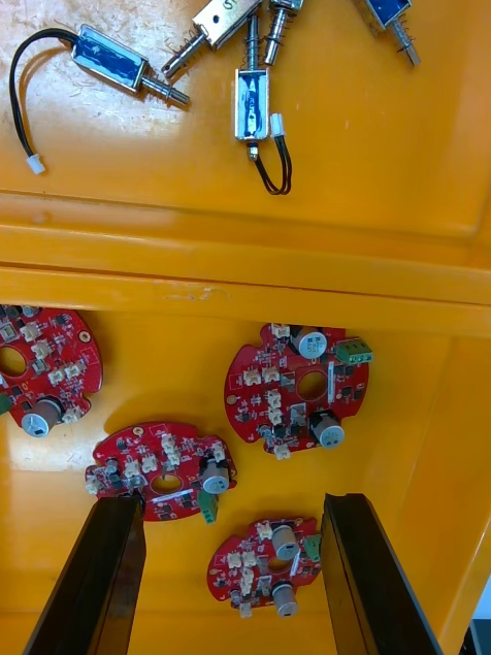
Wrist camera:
### What's the camera's distance to the surface at 18,137?
a: 19.0 cm
b: 10.8 cm
a

### What's the camera's distance to the surface at 88,146?
a: 59.3 cm
b: 19.5 cm
c: 11.2 cm
d: 34.0 cm
b

### What's the camera's distance to the board seen at 264,565?
a: 29.1 cm
b: 49.8 cm
a

### What's the camera's distance to the surface at 377,60?
a: 19.2 cm
b: 38.4 cm
c: 9.6 cm
a

### What's the camera's distance to the surface at 398,92?
a: 33.3 cm
b: 19.8 cm
b

### What's the camera's distance to the surface at 232,536?
a: 27.8 cm
b: 79.5 cm
c: 56.0 cm
d: 39.5 cm
a

### Distance of the surface at 256,415 from the lens?
a: 13.6 cm
b: 24.3 cm
c: 7.6 cm
b

### Depth estimate for the surface at 215,468, please.
a: 24.7 cm
b: 43.8 cm
a

